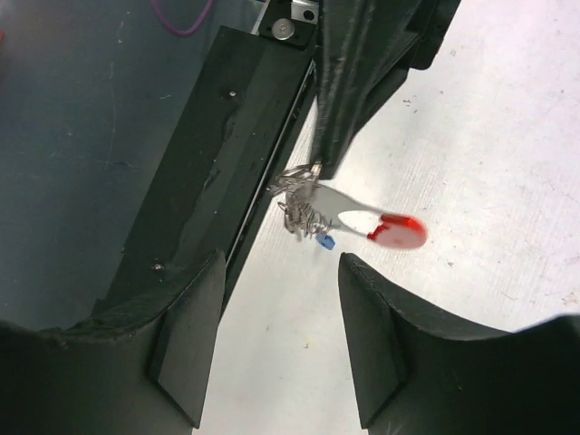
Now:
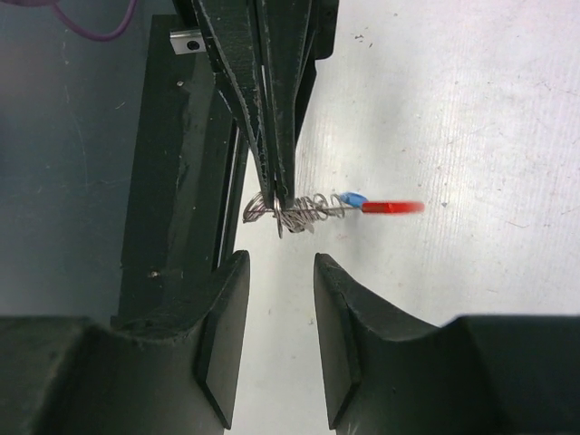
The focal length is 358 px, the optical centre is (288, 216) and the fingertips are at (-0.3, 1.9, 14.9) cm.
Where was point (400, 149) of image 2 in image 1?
[422, 206]
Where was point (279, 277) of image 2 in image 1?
[283, 297]
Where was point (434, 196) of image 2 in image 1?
[443, 254]
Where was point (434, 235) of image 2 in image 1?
[437, 289]
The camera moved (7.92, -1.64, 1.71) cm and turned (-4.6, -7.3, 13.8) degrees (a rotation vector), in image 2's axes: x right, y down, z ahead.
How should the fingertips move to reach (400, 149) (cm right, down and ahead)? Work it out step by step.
In image 1: (422, 206)
Lens distortion: small
With the camera's turn undone = (422, 206) rotated by (4.6, 7.3, -13.8) degrees = (468, 136)
Parallax in x = 468 - 400 = 68 px
Pixels from centre = 468 - 288 = 180 px
Depth = (focal length × move right - pixels from centre × move ahead) / parallax = (358 × 7.92 - 180 × 1.71) / 68 = (2835.36 - 307.8) / 68 = 2527.56 / 68 = 37.2 cm
Right of the camera = (x - centre x) × depth / focal length = (400 - 288) × 37.2 / 358 = 11.6 cm
Down from the camera = (y - centre y) × depth / focal length = (149 - 216) × 37.2 / 358 = -7.0 cm
From the fingertips = (right, down, depth) - fingertips = (11.6, -7.0, 37.2) - (-0.3, 1.9, 14.9) = (11.9, -8.9, 22.3) cm
Between the fingers? no
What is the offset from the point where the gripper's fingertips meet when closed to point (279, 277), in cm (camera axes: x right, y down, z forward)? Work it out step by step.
In image 1: (283, 297)
Lens distortion: small
With the camera's turn undone = (283, 297) rotated by (4.6, 7.3, -13.8) degrees = (344, 262)
Parallax in x = 344 - 279 = 65 px
Pixels from centre = 344 - 288 = 56 px
Depth = (focal length × move right - pixels from centre × move ahead) / parallax = (358 × 7.92 - 56 × 1.71) / 65 = (2835.36 - 95.76) / 65 = 2739.6 / 65 = 42.1 cm
Right of the camera = (x - centre x) × depth / focal length = (279 - 288) × 42.1 / 358 = -1.1 cm
Down from the camera = (y - centre y) × depth / focal length = (277 - 216) × 42.1 / 358 = 7.2 cm
From the fingertips = (right, down, depth) - fingertips = (-1.1, 7.2, 42.1) - (-0.3, 1.9, 14.9) = (-0.8, 5.3, 27.2) cm
Between the fingers? no
